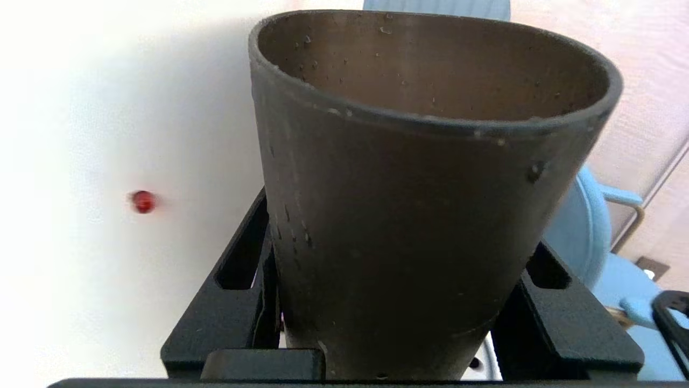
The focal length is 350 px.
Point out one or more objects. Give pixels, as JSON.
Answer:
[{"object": "cup", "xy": [420, 205]}]

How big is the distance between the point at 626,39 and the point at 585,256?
73.3 cm

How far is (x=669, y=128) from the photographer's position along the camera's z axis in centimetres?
102.3

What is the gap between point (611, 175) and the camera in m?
1.110

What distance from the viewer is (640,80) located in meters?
0.971

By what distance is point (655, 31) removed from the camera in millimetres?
912

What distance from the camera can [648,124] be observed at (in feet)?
3.357

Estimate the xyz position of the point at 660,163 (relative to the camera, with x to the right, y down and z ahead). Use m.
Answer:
(0.972, -0.115, 1.074)

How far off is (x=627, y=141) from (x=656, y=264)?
48.6 centimetres

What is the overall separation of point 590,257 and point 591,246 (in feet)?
0.061

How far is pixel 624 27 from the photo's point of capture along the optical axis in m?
0.915

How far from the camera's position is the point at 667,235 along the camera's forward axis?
3.814 feet

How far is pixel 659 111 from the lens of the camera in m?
1.004

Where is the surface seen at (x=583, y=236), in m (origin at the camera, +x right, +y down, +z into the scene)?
(0.387, 0.059, 0.568)

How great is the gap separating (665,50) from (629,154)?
0.297m
